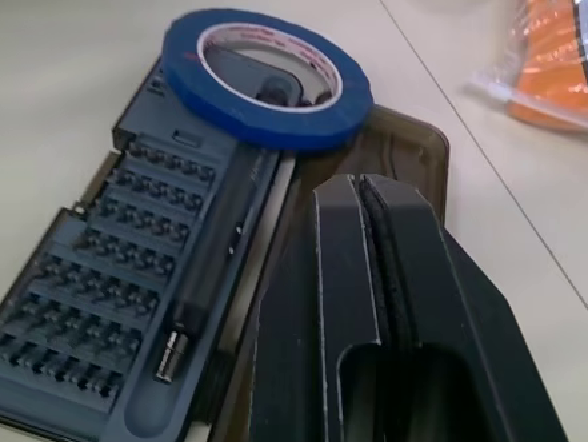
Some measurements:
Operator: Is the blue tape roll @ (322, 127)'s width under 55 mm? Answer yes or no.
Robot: No
